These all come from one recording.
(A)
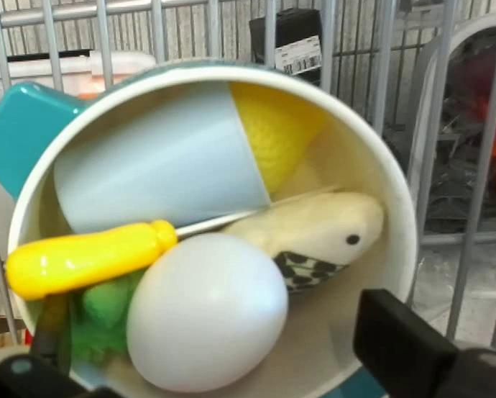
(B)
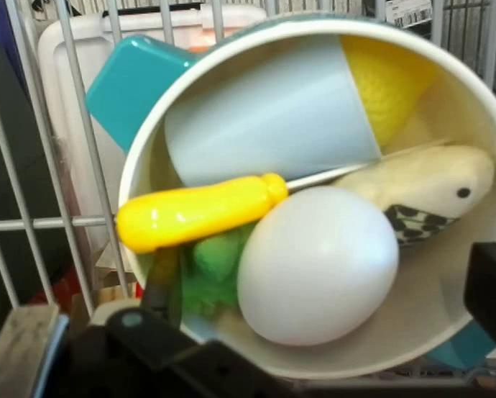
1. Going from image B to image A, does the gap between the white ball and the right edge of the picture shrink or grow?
Grow
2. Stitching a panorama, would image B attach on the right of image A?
No
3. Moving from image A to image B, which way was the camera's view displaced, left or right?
Left
